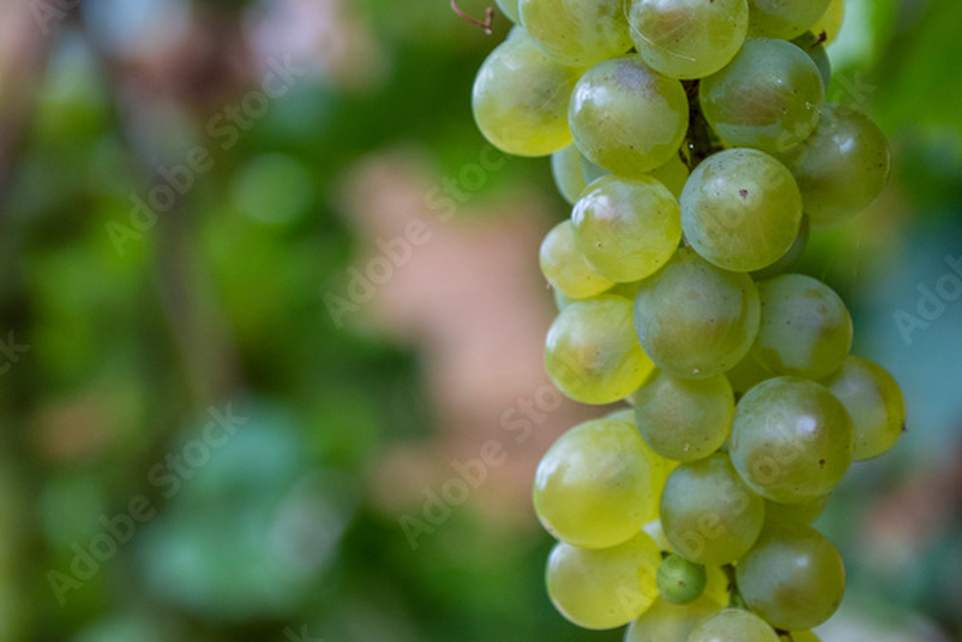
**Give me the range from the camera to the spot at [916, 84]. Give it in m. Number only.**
0.469

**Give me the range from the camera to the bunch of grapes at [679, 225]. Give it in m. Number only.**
0.310

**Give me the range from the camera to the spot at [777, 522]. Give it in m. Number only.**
0.315

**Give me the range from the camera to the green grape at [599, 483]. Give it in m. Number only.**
0.314

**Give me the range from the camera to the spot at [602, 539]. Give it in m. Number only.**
0.315

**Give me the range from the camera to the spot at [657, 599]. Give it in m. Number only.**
0.321

